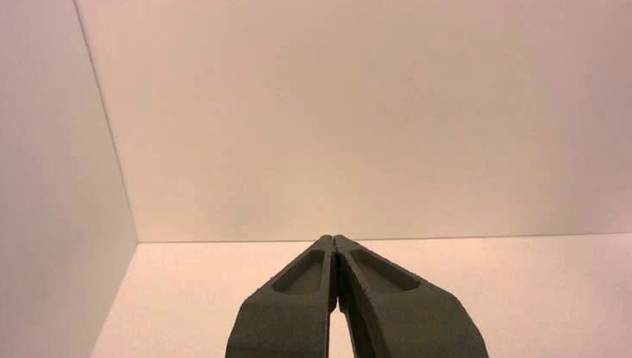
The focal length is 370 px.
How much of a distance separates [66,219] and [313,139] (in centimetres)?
37.0

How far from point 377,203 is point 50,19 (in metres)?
0.56

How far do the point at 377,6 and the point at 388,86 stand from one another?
0.12 meters

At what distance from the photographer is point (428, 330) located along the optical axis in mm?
73

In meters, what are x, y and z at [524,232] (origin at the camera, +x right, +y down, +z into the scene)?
(0.429, 0.110, 0.767)

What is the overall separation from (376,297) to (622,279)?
836mm

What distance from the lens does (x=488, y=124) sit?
0.62m

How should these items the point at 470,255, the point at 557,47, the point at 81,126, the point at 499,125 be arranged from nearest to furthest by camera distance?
1. the point at 81,126
2. the point at 557,47
3. the point at 499,125
4. the point at 470,255

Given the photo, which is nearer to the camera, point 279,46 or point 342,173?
point 279,46

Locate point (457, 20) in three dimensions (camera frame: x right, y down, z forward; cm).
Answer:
(20.1, -22.6, 53.2)

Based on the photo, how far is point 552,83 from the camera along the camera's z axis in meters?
0.59

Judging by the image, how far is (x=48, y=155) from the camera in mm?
440

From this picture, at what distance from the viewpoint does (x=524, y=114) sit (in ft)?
2.03

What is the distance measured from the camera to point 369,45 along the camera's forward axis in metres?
0.54

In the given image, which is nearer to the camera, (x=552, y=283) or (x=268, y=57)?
(x=268, y=57)

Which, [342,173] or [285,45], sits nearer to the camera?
[285,45]

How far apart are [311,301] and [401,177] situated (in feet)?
1.98

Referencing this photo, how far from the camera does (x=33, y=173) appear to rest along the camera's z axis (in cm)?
41.4

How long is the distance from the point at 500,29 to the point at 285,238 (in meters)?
0.50

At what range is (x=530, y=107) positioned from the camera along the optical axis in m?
0.61

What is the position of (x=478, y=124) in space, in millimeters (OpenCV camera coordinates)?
(271, -90, 623)

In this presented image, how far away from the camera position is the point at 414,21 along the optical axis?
1.732 ft

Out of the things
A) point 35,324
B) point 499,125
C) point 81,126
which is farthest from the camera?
point 499,125
